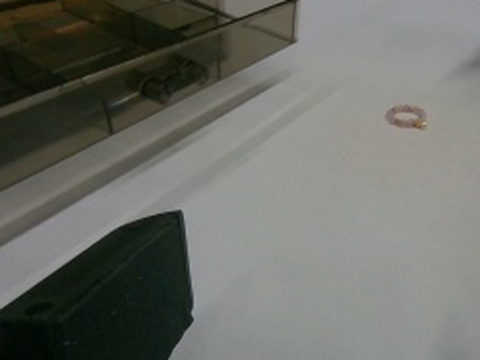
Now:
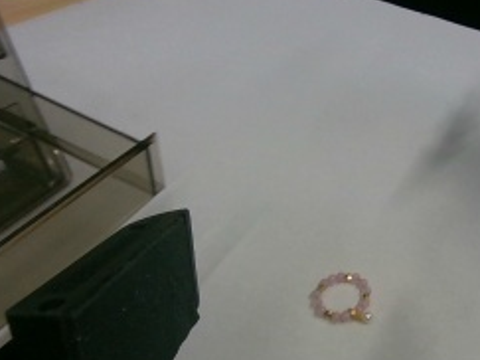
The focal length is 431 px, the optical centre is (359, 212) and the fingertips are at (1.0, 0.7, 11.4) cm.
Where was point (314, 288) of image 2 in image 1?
[388, 109]
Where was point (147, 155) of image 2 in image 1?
[294, 9]
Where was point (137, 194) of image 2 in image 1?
[276, 42]
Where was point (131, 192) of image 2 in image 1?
[271, 41]
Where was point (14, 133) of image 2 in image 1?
[202, 14]
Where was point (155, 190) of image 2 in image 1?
[292, 40]
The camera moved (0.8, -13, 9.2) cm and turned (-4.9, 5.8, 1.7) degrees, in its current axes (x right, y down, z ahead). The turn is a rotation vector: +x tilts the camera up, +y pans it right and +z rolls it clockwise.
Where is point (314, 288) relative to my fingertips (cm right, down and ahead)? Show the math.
In image 1: (388, 109)
Lens distortion: small
Without the rotation = (388, 109) rotated by (4.9, -5.8, -1.7) degrees = (341, 69)
Disparity in y = 69 − 288 = -219 px
Pixels from centre = 69 − 212 = -143 px
Depth = (focal length × move down − pixels from centre × move ahead) / disparity = (431 × (-13) − (-143) × 9.2) / (-219) = (-5603 − (-1315.6)) / (-219) = -4287.4 / (-219) = 19.6 cm
Right of the camera = (x − centre x) × depth / focal length = (314 − 359) × 19.6 / 431 = -2.0 cm
Down from the camera = (y − centre y) × depth / focal length = (288 − 212) × 19.6 / 431 = 3.5 cm
Offset = (right, down, depth) − fingertips = (-2.0, 3.5, 19.6) − (1.0, 0.7, 11.4) = (-3.0, 2.8, 8.2) cm
Between the fingers? no
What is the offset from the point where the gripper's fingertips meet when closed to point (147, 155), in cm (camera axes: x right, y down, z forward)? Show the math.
In image 1: (294, 9)
Lens distortion: small
Without the rotation = (294, 9) rotated by (4.9, -5.8, -1.7) degrees = (237, -40)
Disparity in y = -40 − 155 = -195 px
Pixels from centre = -40 − 212 = -252 px
Depth = (focal length × move down − pixels from centre × move ahead) / disparity = (431 × (-13) − (-252) × 9.2) / (-195) = (-5603 − (-2318.4)) / (-195) = -3284.6 / (-195) = 16.8 cm
Right of the camera = (x − centre x) × depth / focal length = (147 − 359) × 16.8 / 431 = -8.3 cm
Down from the camera = (y − centre y) × depth / focal length = (155 − 212) × 16.8 / 431 = -2.2 cm
Offset = (right, down, depth) − fingertips = (-8.3, -2.2, 16.8) − (1.0, 0.7, 11.4) = (-9.3, -2.9, 5.4) cm
Between the fingers? no
